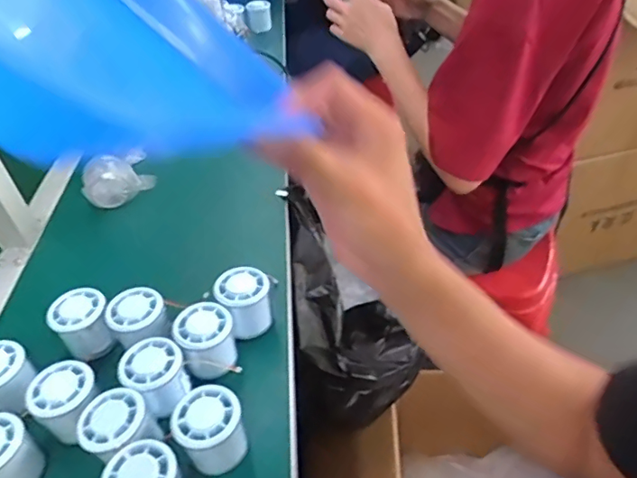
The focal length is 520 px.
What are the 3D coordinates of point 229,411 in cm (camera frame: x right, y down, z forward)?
(-7.6, 14.8, 45.0)

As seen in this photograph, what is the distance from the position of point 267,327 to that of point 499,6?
0.438m

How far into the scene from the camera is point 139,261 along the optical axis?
28.63 inches

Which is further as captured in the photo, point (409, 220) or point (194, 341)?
point (194, 341)

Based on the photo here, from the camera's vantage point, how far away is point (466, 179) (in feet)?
2.298

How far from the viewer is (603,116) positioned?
1.353 metres

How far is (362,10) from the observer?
76.2 cm

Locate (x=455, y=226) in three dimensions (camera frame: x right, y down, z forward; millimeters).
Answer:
(235, -21, 902)

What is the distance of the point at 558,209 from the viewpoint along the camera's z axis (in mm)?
956

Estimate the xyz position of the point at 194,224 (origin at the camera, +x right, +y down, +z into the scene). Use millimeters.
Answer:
(-169, -20, 714)

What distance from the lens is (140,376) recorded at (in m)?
0.481

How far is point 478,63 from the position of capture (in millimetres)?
626

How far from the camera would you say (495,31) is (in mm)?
608

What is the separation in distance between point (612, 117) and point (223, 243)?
45.23 inches

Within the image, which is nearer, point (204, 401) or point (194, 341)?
point (204, 401)

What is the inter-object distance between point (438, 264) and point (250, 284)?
0.875ft

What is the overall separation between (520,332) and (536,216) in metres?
0.592

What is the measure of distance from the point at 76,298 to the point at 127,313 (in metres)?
0.069

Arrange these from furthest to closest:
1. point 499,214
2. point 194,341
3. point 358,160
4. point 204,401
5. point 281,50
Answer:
point 281,50, point 499,214, point 194,341, point 204,401, point 358,160

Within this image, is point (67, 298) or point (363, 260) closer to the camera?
point (363, 260)

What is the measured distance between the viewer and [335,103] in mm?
308

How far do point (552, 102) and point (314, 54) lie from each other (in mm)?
1219

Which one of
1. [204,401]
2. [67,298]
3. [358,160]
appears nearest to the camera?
[358,160]
